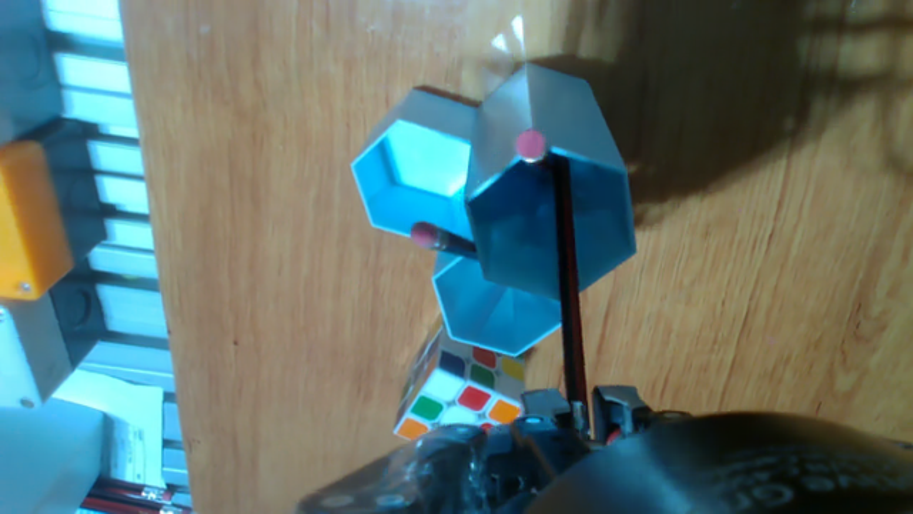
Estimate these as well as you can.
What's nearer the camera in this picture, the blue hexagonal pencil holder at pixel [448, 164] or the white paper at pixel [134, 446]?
The blue hexagonal pencil holder

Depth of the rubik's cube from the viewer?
0.339 m

